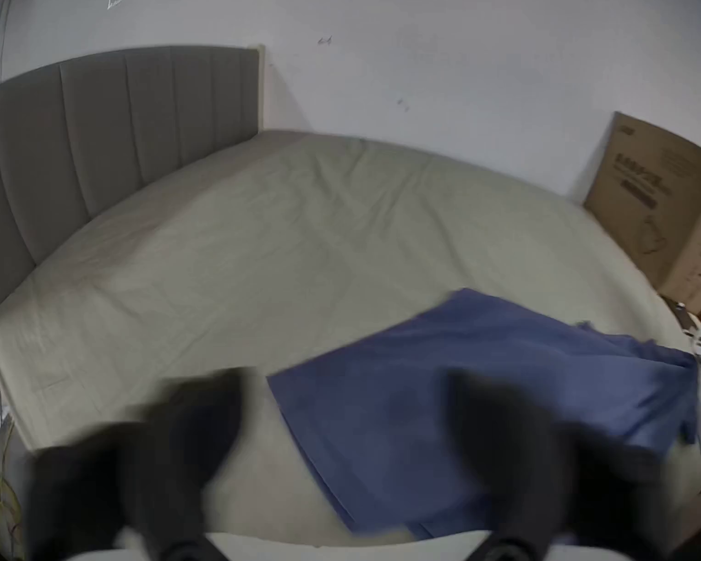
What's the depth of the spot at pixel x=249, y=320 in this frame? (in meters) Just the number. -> 0.262
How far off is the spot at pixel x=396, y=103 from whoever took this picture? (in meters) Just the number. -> 0.824
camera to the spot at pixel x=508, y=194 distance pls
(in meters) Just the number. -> 0.687
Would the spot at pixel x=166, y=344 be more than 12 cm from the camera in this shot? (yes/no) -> yes
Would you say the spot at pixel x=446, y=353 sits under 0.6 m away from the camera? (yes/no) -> yes
